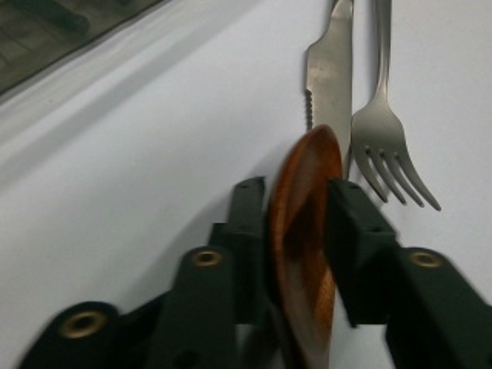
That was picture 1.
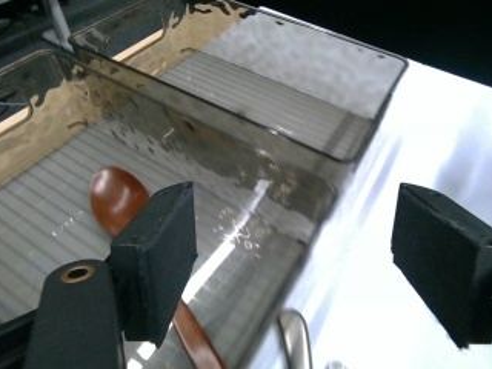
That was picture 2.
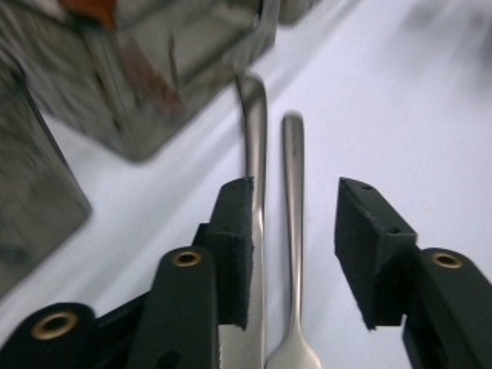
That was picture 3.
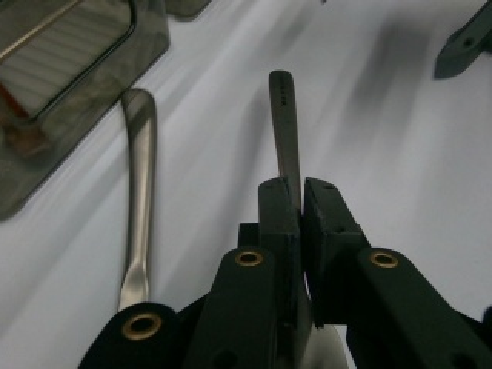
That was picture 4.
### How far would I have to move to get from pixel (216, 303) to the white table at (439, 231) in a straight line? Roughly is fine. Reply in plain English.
Looks like 15cm.

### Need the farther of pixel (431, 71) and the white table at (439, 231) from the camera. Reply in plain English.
Pixel (431, 71) is further.

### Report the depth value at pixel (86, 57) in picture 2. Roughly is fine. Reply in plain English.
Maybe 29cm.

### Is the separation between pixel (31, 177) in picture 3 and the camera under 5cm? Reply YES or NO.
NO

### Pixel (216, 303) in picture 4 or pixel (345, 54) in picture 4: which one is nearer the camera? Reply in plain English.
Pixel (216, 303) in picture 4 sits closer.

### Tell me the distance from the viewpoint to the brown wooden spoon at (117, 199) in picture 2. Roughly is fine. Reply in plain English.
Somewhere near 25cm.

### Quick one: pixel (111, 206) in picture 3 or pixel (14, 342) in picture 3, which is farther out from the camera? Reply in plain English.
pixel (111, 206) in picture 3

